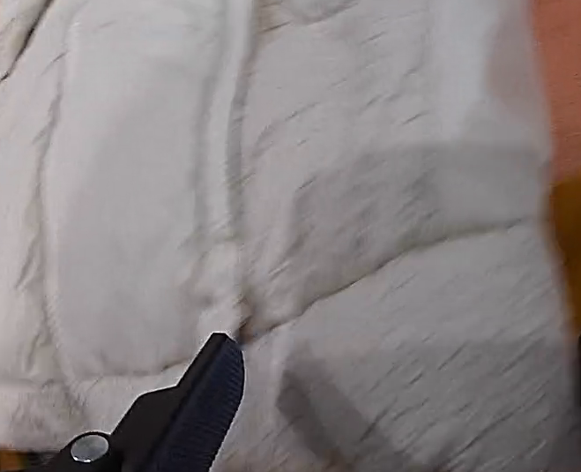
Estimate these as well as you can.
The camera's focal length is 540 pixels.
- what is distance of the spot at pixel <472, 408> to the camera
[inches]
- 3.9 in
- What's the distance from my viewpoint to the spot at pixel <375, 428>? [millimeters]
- 109 mm
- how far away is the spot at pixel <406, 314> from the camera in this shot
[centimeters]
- 11.1 cm
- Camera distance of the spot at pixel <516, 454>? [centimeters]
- 9.4 cm
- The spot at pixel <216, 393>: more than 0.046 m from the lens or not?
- yes
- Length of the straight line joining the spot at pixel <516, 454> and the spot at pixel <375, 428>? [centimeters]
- 3.0 cm
